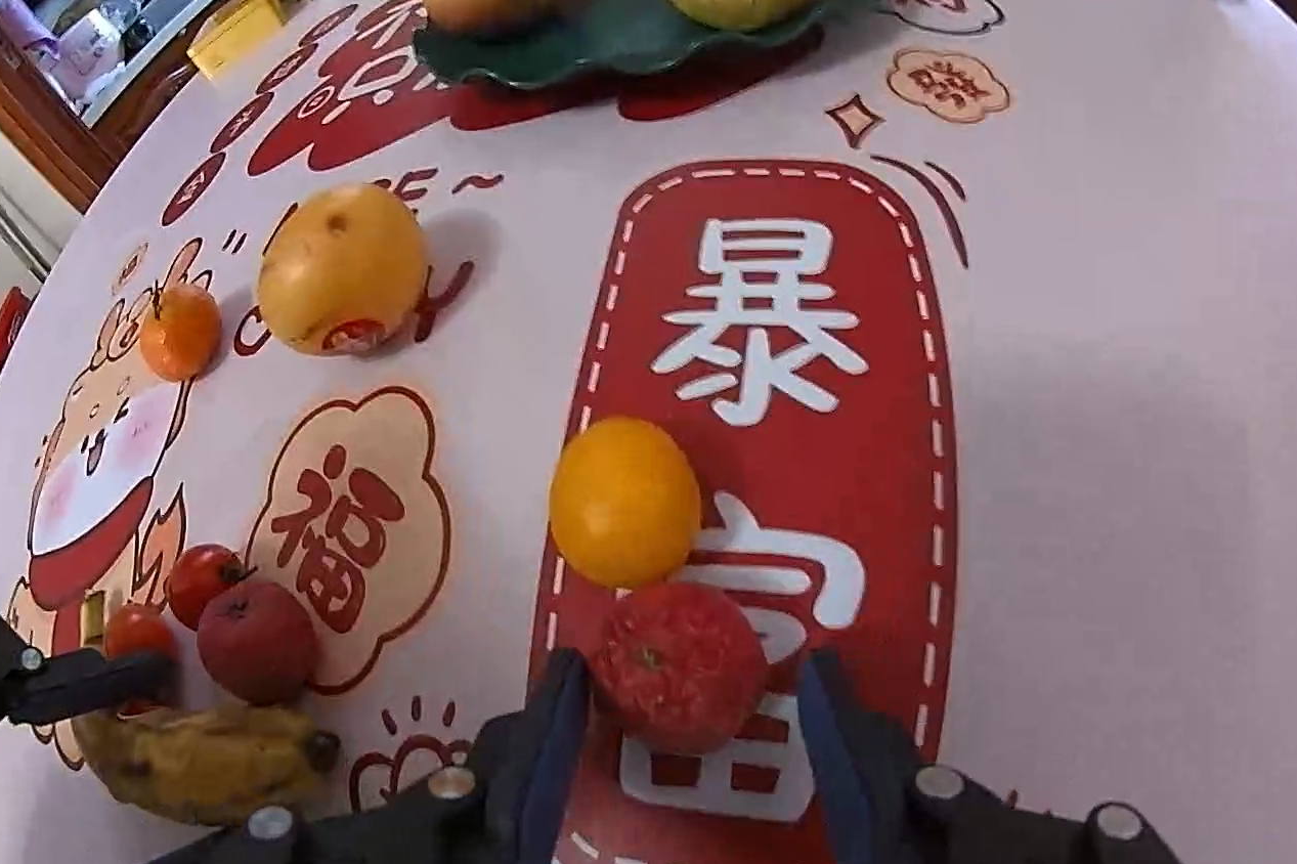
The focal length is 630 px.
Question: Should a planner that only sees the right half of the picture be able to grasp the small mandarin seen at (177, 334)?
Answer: No

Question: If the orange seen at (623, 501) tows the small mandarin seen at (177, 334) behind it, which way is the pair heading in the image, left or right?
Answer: Right

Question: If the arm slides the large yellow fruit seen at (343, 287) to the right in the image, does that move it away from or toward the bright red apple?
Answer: Toward

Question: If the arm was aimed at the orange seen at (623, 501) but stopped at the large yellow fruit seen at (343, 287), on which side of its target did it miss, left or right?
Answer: Left

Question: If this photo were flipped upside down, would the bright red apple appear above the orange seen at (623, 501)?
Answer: Yes

